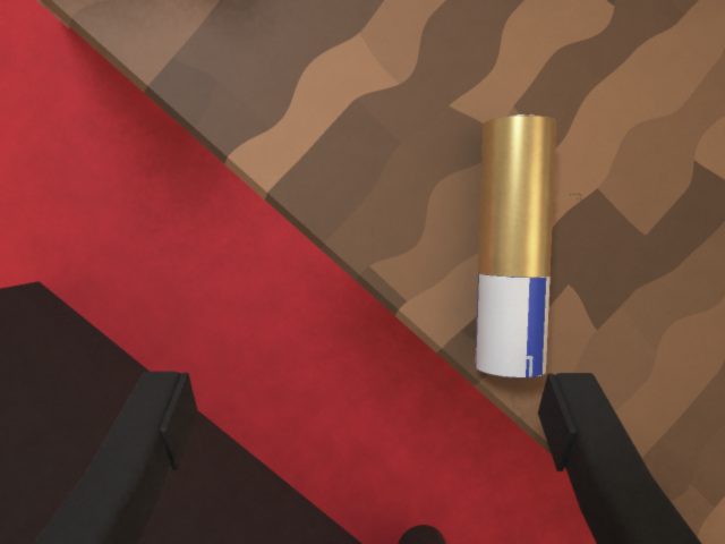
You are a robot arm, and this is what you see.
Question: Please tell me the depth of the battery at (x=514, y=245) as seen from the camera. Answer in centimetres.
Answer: Roughly 13.5 centimetres from the viewpoint.

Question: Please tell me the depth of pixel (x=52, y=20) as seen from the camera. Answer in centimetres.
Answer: Roughly 86.2 centimetres from the viewpoint.

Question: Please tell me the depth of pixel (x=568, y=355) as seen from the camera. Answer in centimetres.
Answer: Roughly 15.7 centimetres from the viewpoint.

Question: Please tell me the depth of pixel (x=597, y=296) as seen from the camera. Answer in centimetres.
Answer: Roughly 15.7 centimetres from the viewpoint.

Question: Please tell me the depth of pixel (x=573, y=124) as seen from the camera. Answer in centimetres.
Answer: Roughly 15.3 centimetres from the viewpoint.

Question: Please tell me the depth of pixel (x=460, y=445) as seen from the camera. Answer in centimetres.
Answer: Roughly 98.1 centimetres from the viewpoint.

